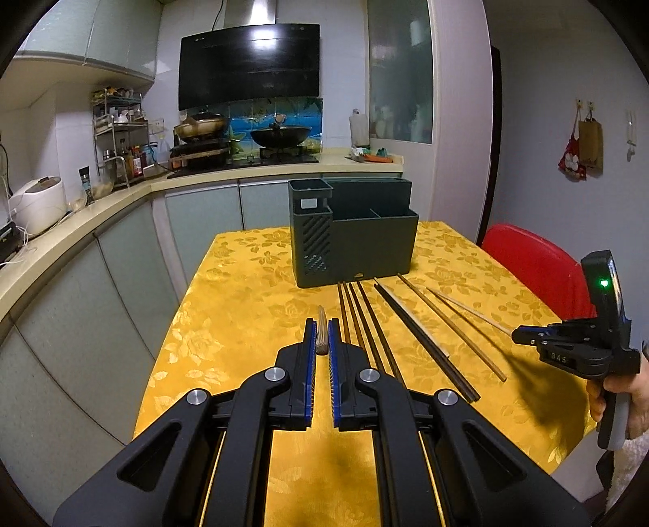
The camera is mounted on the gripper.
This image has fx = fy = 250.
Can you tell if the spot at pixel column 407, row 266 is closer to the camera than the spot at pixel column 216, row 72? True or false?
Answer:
true
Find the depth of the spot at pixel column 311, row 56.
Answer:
Approximately 106.0 cm.
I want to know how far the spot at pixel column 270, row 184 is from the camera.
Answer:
It's 101.8 cm away.
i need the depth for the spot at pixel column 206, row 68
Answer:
I'd estimate 97.3 cm.
